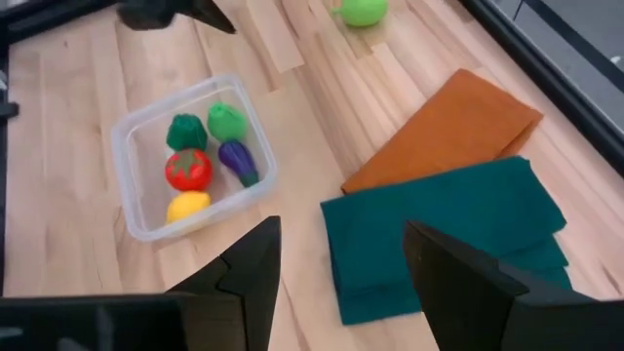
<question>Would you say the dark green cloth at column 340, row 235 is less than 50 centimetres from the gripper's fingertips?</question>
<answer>Yes</answer>
